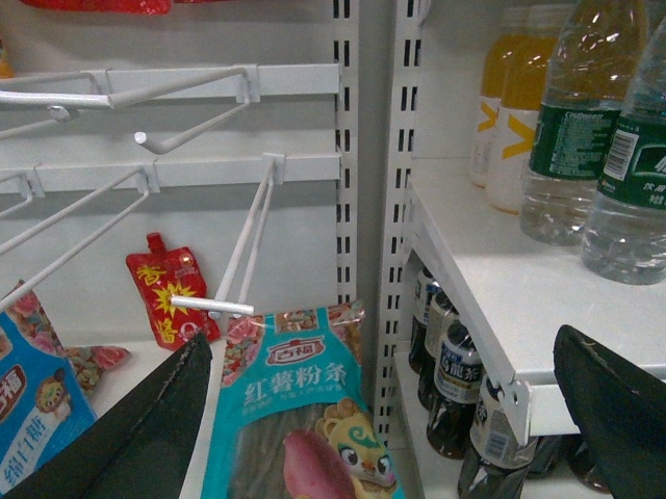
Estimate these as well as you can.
1. how much left or right till im lined up with the teal snack bag seen at (x=45, y=410)
1: 26.5 cm left 2: 26.5 cm right
1: 26.5 cm left
2. The snack packet seen at (x=295, y=436): lateral and vertical shift needed to align the TCP?
1: 5.7 cm right, 29.8 cm up 2: 5.7 cm right, 29.8 cm down 3: 5.7 cm left, 29.8 cm down 4: 5.7 cm left, 29.8 cm up
3: 5.7 cm left, 29.8 cm down
3. gripper pushed 30 cm where it points... still short of the snack packet seen at (x=295, y=436)?
1: No 2: Yes
1: No
4. How far above or below the gripper's pointing line is the teal snack bag seen at (x=45, y=410) in the wrist camera image?
1: 22.4 cm up 2: 22.4 cm down
2: 22.4 cm down
5. How far does the arm still need to advance before the fingertips are even with the teal snack bag seen at (x=45, y=410)?
1: 8.5 cm 2: 16.8 cm
2: 16.8 cm
